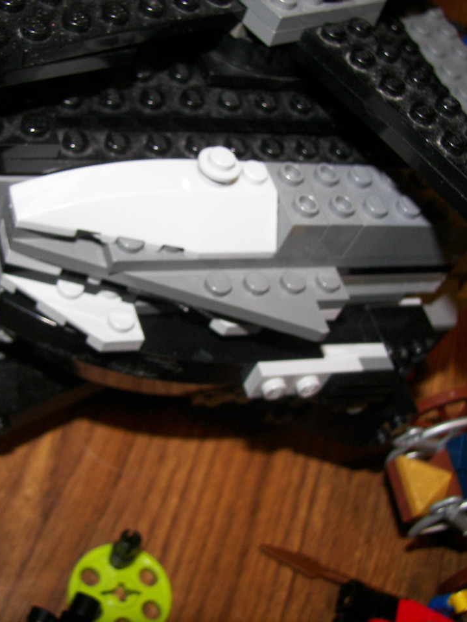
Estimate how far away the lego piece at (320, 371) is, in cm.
18.2
